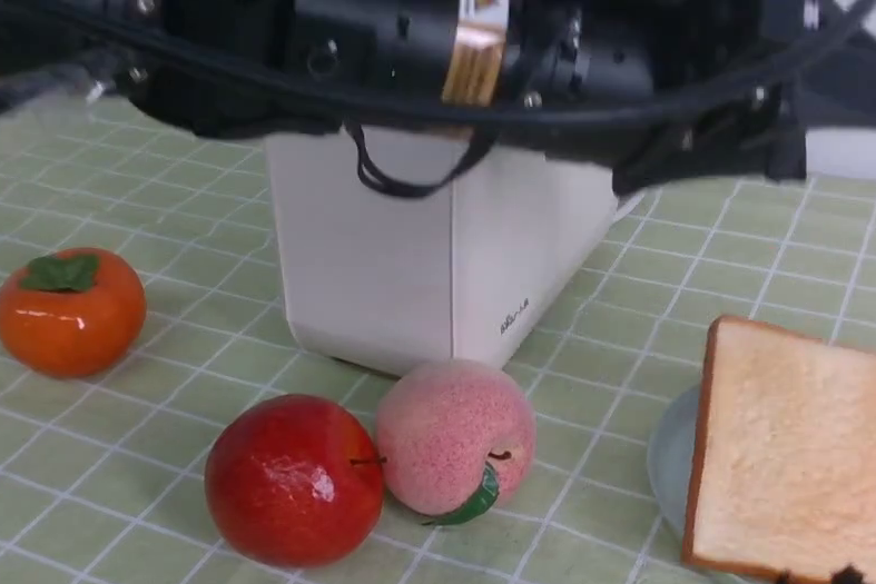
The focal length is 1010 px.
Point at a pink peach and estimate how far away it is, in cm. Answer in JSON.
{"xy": [456, 426], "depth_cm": 45.8}
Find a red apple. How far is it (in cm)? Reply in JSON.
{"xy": [293, 476], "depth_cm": 44.0}
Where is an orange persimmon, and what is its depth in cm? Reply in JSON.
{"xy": [70, 302], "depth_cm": 58.5}
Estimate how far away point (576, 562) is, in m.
0.477
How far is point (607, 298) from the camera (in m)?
0.652
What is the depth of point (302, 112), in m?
0.284
